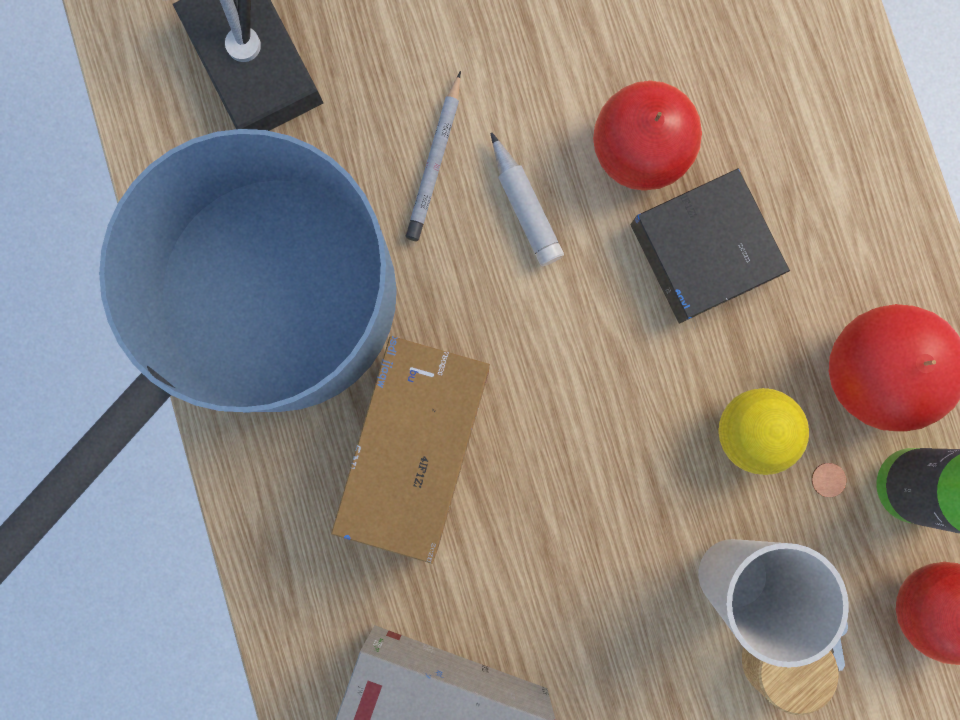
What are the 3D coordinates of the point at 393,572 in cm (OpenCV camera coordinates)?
(-5.9, 14.5, 61.3)

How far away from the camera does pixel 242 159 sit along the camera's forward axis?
1.912 feet

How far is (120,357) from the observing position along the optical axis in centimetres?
149.0

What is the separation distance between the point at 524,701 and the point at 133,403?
296 mm

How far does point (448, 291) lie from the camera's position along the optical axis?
24.73 inches

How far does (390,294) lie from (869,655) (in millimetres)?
402

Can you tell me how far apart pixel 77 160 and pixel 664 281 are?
1.243 metres

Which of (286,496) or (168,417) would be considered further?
(168,417)

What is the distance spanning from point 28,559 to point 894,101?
141.2 cm

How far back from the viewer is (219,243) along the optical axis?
62.7 cm

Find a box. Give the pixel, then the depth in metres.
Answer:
(709, 245), 0.602 metres

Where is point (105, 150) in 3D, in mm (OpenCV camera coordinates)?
(-265, -148, 637)

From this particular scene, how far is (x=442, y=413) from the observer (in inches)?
21.59

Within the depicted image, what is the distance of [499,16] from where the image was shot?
0.644m

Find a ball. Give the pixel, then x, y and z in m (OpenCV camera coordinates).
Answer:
(763, 431), at (0.178, 0.045, 0.564)

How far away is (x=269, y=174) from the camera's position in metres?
0.617

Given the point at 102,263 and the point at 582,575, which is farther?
the point at 582,575

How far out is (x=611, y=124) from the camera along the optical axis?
22.87 inches

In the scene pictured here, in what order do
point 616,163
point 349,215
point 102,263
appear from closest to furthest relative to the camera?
1. point 102,263
2. point 616,163
3. point 349,215
